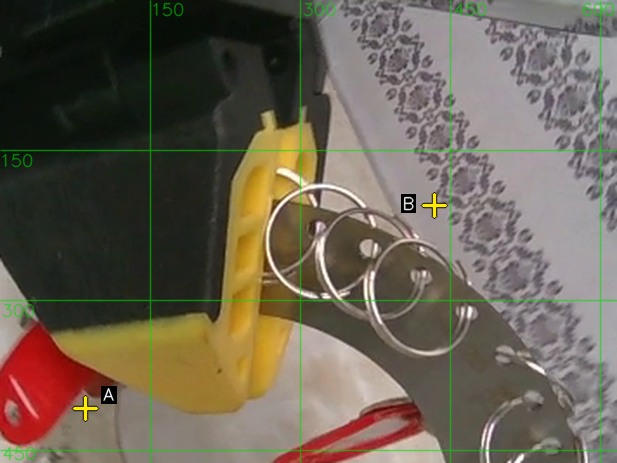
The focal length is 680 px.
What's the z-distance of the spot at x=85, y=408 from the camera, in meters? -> 0.181
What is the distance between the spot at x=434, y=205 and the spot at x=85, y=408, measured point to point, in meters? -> 0.621
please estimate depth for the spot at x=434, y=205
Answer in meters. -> 0.765
